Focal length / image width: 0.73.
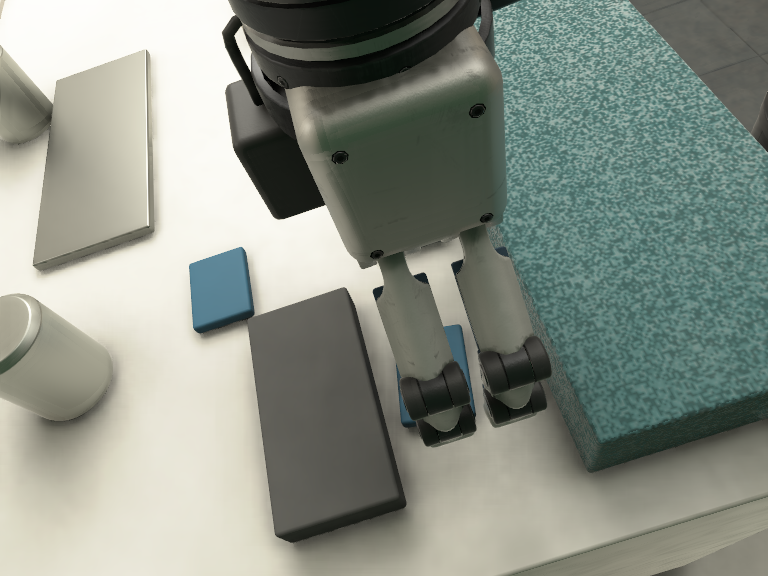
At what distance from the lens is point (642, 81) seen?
316 mm

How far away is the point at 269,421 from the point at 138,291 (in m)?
0.155

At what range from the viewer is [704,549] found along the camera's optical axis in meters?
0.493

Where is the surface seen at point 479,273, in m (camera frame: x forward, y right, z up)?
(0.183, 0.031, 0.005)

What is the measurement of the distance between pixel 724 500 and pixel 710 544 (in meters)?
0.255

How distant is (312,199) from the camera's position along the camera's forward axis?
186mm

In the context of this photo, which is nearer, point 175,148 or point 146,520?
point 146,520

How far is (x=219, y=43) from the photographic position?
0.512 m

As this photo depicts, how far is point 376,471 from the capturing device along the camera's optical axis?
0.863 feet

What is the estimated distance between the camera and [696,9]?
5.353 feet

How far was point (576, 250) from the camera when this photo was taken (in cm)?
26.9

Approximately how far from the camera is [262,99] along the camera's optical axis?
0.161 meters

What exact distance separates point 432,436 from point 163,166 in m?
0.331

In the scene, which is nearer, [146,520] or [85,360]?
[146,520]

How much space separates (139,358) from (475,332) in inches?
9.63

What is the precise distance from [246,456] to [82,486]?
9.6 centimetres

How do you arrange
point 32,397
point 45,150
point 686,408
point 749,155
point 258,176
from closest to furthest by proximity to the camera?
point 258,176, point 686,408, point 749,155, point 32,397, point 45,150

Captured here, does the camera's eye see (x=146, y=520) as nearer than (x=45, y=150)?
Yes

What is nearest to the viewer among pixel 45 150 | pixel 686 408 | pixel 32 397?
pixel 686 408

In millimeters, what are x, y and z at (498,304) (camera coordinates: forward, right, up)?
(183, 37, -5)

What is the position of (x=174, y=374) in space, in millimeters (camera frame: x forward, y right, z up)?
(340, -125, -52)

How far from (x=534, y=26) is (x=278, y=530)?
0.326 m

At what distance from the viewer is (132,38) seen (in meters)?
0.548
